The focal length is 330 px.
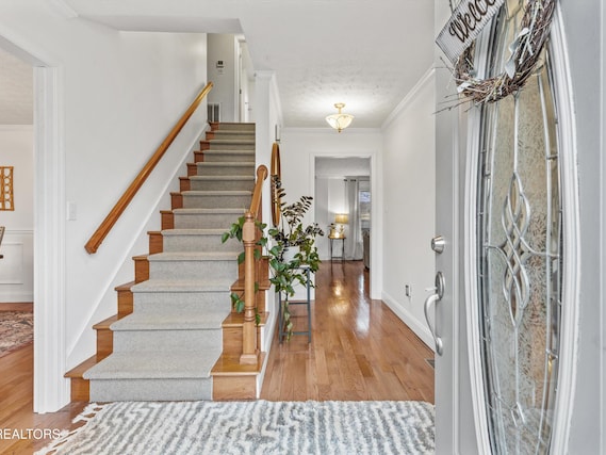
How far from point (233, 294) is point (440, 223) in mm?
1651

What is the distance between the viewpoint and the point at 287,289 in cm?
264

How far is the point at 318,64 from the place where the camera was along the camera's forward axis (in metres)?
2.65

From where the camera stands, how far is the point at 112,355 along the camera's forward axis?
2104 mm

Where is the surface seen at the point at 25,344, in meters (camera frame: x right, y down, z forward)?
(-2.37, 1.00, 2.79)

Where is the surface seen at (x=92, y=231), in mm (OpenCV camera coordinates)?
(-1412, 29, 2185)

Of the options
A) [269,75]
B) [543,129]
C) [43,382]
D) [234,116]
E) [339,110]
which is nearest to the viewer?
[543,129]

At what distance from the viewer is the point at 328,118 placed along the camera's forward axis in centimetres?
356

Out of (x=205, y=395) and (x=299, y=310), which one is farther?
(x=299, y=310)

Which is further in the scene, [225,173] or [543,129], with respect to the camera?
[225,173]

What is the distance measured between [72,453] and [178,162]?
107 inches

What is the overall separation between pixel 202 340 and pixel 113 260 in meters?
0.94

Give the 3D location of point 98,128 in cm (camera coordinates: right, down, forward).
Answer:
(-141, -68, 225)

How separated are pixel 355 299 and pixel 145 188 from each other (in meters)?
2.99

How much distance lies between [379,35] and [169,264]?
2.29 m

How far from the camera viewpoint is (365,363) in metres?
2.43

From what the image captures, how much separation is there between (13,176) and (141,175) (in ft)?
10.1

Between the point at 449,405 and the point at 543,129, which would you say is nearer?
the point at 543,129

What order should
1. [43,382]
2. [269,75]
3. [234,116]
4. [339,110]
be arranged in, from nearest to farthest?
[43,382] → [269,75] → [339,110] → [234,116]

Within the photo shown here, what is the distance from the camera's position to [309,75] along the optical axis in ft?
9.32

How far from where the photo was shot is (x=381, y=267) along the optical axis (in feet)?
14.7

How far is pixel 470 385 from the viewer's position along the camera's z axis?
0.71 meters

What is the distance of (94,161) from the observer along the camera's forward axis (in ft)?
7.21
